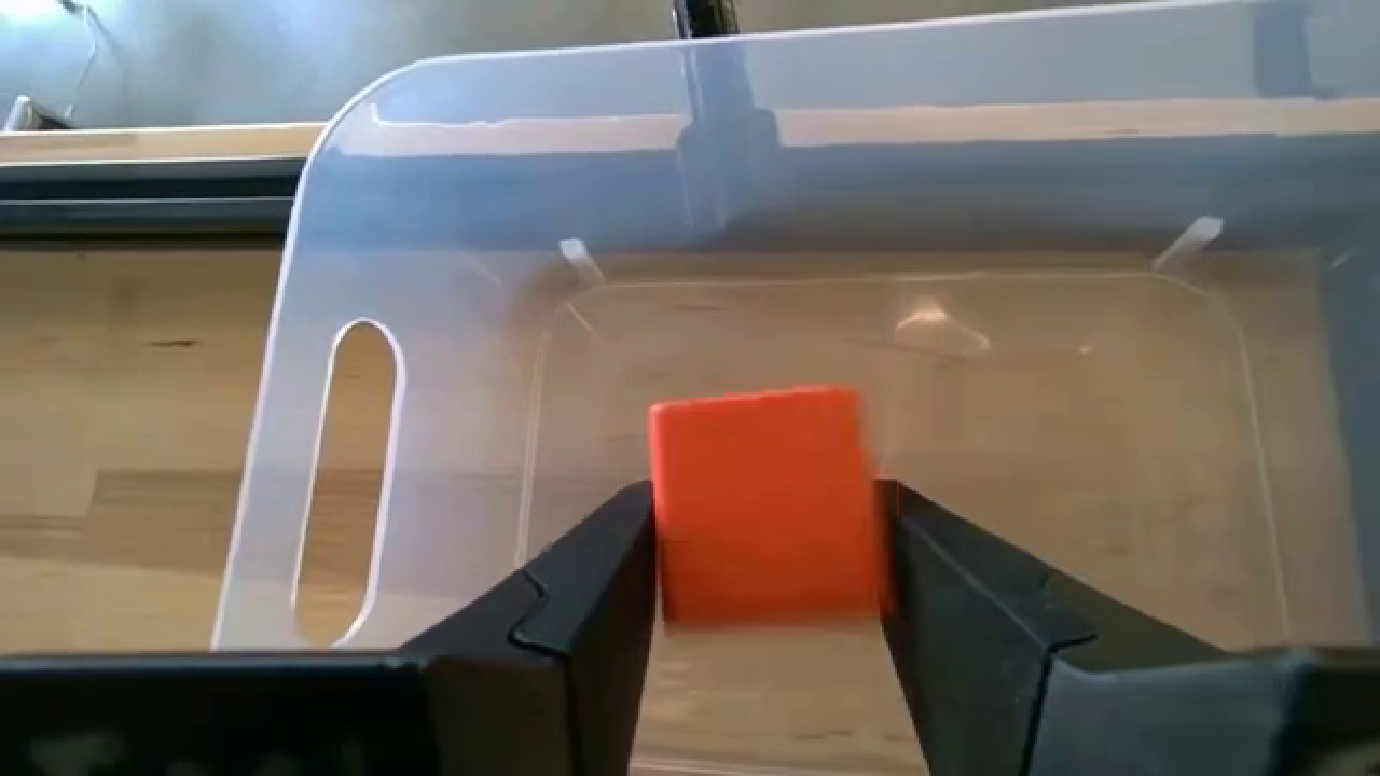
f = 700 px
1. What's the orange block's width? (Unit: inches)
around 1.2 inches
